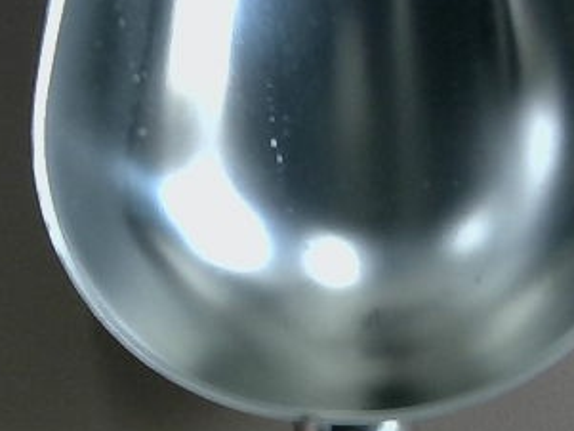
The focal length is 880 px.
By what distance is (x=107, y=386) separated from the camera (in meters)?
0.181

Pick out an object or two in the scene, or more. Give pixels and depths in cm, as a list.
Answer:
- steel scoop (361, 86): 14.5 cm

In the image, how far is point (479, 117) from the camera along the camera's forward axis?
0.140 m

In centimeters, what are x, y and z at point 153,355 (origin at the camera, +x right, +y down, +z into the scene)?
(-1.9, 2.0, 12.3)

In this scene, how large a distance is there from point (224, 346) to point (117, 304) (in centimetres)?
1.6

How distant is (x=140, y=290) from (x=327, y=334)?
0.028 metres

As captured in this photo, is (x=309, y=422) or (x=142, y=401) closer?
(x=309, y=422)

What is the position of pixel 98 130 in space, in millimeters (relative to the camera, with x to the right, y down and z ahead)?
(-29, -13, 136)

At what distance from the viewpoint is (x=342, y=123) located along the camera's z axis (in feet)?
0.470

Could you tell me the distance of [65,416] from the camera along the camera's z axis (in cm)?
18.2

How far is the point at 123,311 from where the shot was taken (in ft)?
0.411

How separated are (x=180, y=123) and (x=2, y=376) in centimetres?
7.8

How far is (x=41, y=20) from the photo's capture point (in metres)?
0.183

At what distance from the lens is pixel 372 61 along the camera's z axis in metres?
0.145

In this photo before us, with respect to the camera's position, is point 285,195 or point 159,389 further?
point 159,389

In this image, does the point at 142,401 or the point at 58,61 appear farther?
the point at 142,401

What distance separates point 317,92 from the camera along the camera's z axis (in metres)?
0.145
